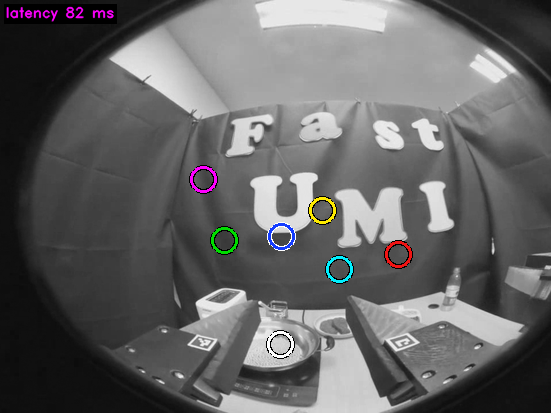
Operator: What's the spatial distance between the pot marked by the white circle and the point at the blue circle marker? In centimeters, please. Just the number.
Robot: 58.3
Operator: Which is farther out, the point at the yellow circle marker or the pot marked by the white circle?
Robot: point at the yellow circle marker
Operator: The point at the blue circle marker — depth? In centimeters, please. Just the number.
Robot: 90.9
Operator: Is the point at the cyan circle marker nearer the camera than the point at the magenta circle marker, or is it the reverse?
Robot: point at the cyan circle marker
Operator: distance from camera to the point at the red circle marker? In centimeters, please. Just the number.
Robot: 74.9
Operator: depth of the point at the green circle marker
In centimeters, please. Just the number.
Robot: 96.4
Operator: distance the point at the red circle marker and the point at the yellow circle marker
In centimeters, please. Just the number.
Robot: 48.4
